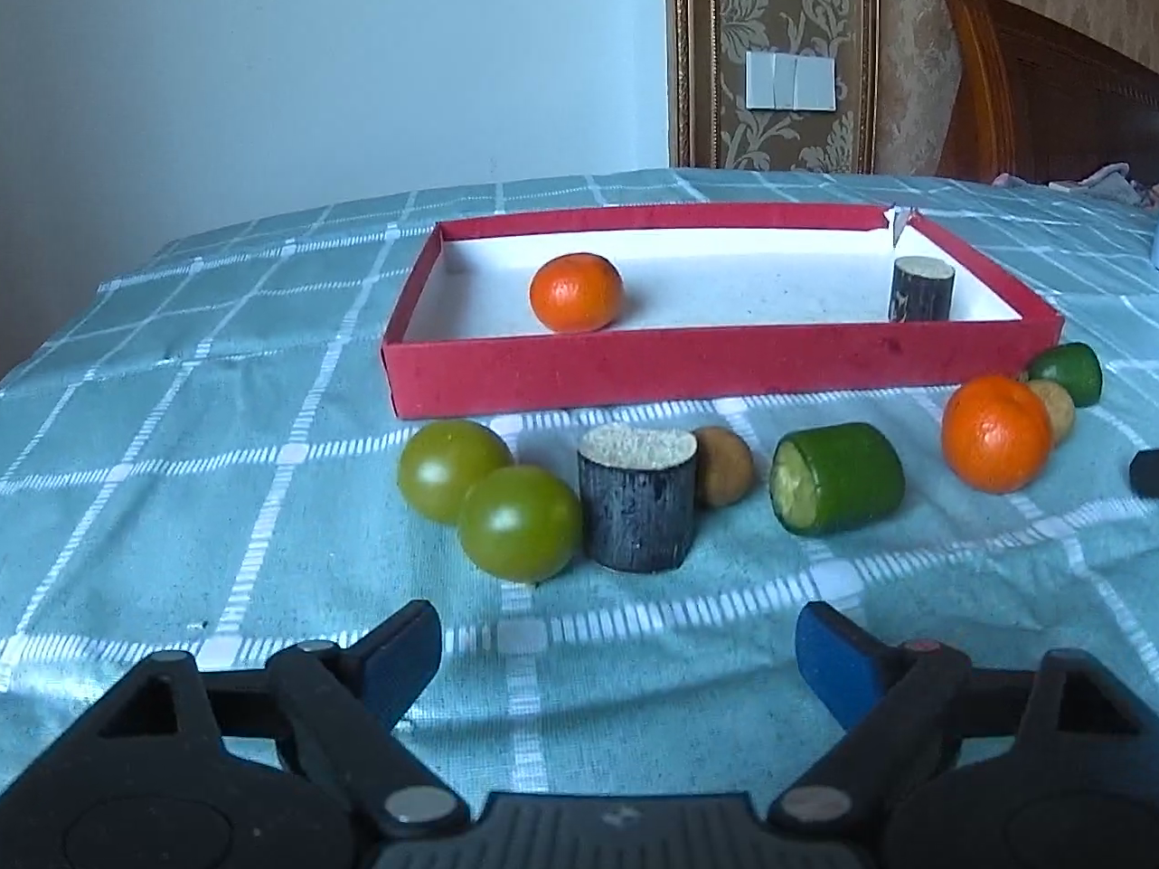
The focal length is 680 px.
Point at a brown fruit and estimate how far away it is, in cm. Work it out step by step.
Location: (727, 464)
Edge pixels: (723, 427), (727, 506)
Span in pixels = sqrt((727 - 723)**2 + (506 - 427)**2) = 79 px
Physical span ~ 2.5 cm
Depth = focal length * physical span / span in pixels = 680 * 2.5 / 79 = 21.5 cm
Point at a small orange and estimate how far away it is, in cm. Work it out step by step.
Location: (576, 292)
Edge pixels: (529, 292), (623, 292)
Span in pixels = 623 - 529 = 94 px
Physical span ~ 4.5 cm
Depth = focal length * physical span / span in pixels = 680 * 4.5 / 94 = 32.6 cm
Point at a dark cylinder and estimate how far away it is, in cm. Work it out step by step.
Location: (636, 476)
Edge pixels: (636, 572), (638, 429)
Span in pixels = sqrt((638 - 636)**2 + (572 - 429)**2) = 143 px
Physical span ~ 4.2 cm
Depth = focal length * physical span / span in pixels = 680 * 4.2 / 143 = 20.0 cm
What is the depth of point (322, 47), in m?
0.69
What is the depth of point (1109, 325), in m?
0.36
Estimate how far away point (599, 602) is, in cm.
18.7
